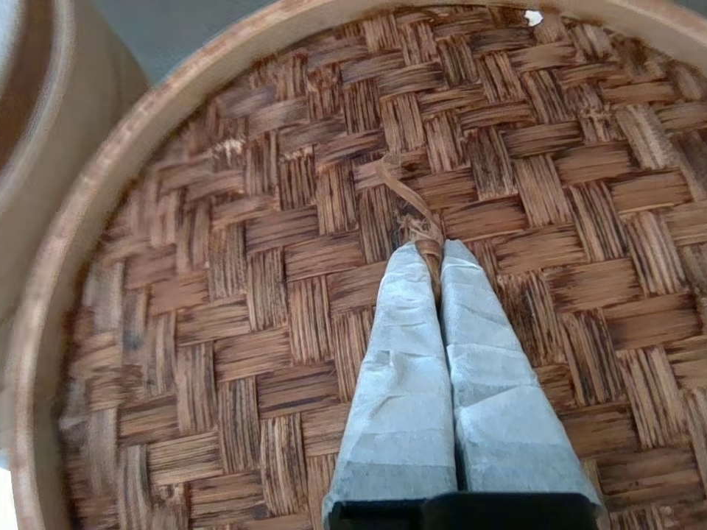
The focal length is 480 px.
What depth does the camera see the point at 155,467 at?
About 16.4 cm from the camera.

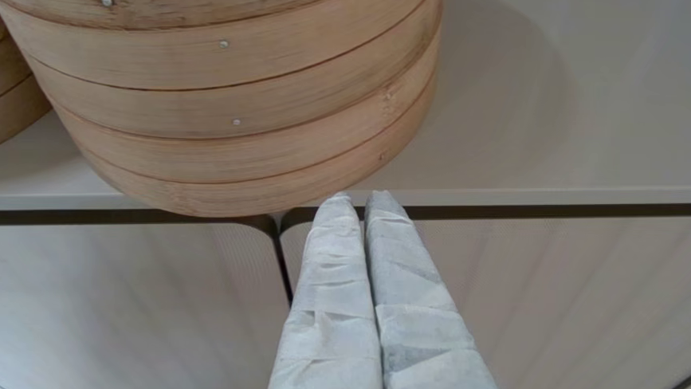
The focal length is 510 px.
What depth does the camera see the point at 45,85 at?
About 29.2 cm from the camera.

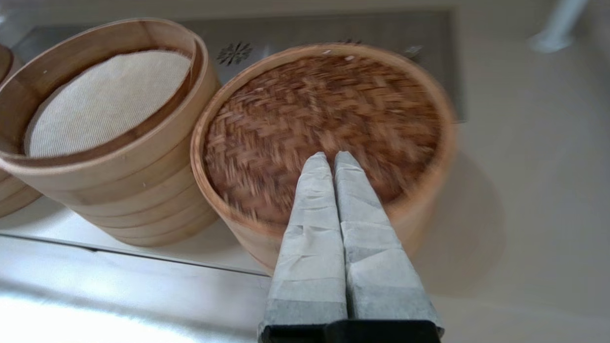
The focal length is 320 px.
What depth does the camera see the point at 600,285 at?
About 36.3 cm from the camera.

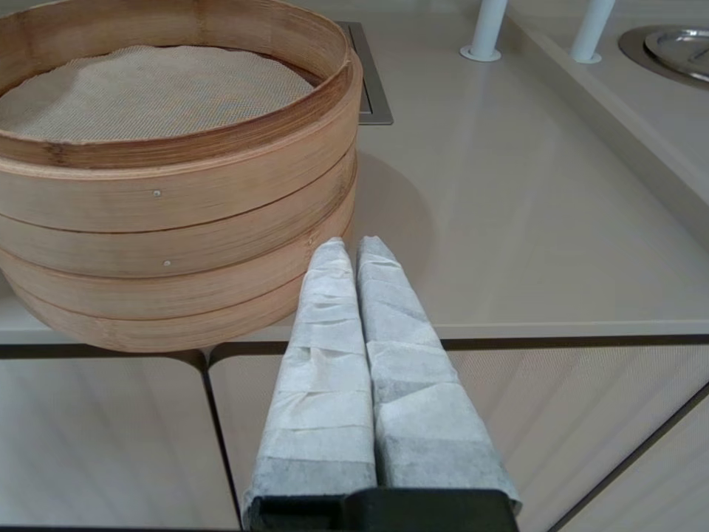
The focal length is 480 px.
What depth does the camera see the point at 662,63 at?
About 68.7 cm from the camera.

